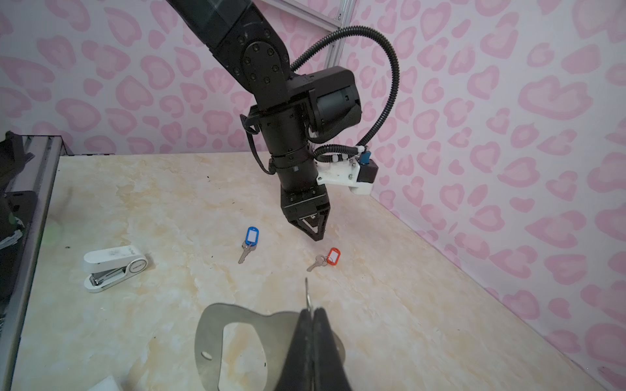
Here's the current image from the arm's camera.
distance from camera to point (156, 199)? Tell me briefly.
Answer: Somewhere near 17.3 inches.
From the camera, how far is point (363, 203)? Tell me briefly.
Answer: It's 26.0 inches away.
dist point (305, 186) to point (421, 176)? Tell me briefly.
Answer: Just about 17.6 inches.
how far point (283, 133) from point (156, 199)
Tell me briefly.
Answer: It's about 13.2 inches.
